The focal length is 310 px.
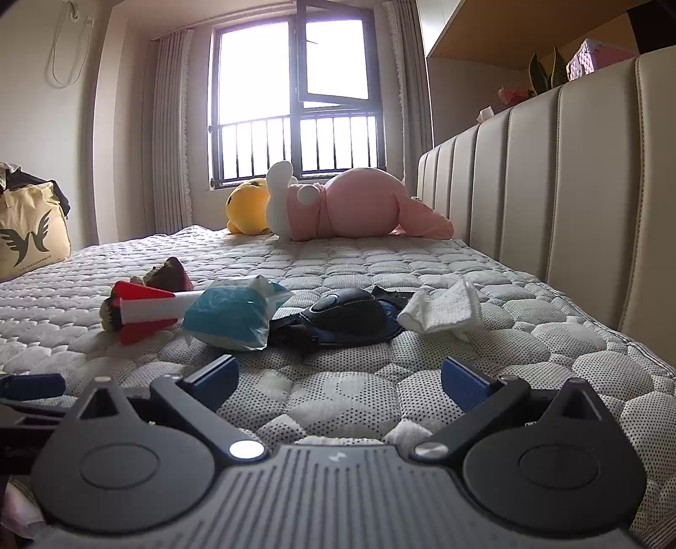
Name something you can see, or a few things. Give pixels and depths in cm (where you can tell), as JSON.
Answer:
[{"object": "fat pink bunny", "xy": [351, 207], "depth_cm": 80.8}, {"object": "round yellow plush", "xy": [247, 207], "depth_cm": 103.3}, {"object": "quilted white mattress", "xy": [347, 270], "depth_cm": 51.8}, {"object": "barred window", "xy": [296, 105]}, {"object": "ribbed cream headboard", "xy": [549, 177], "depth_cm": 39.9}]

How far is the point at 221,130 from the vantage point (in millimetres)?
2181

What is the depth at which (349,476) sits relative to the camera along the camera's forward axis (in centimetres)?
4.9

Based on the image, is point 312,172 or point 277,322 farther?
point 312,172

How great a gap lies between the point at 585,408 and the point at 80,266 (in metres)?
1.214

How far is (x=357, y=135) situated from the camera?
217.8 centimetres

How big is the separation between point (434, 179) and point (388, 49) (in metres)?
1.570

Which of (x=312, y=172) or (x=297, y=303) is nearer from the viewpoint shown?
(x=297, y=303)

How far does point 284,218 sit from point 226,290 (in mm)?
591

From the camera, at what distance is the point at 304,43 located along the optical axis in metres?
1.807

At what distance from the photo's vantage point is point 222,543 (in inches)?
1.25

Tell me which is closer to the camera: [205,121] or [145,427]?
[145,427]

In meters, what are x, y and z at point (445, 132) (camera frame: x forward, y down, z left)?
(1.320, -0.723, -0.511)

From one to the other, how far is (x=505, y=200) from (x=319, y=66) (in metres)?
2.081

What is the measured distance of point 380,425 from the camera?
16.2 centimetres

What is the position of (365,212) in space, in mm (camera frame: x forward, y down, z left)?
(809, -186, -69)

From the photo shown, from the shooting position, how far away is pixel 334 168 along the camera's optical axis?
2245 mm

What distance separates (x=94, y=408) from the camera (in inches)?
2.37
